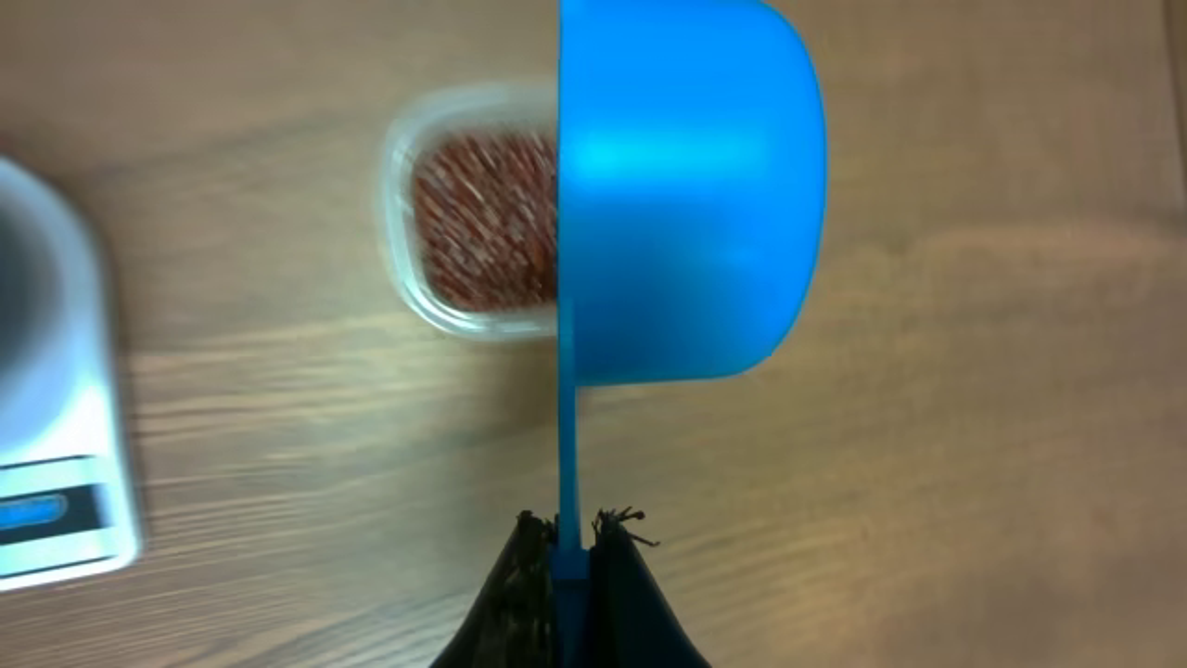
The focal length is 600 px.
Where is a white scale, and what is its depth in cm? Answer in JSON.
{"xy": [67, 498], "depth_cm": 29.3}
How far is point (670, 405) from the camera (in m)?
0.376
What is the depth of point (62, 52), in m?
0.310
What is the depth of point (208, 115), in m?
0.324
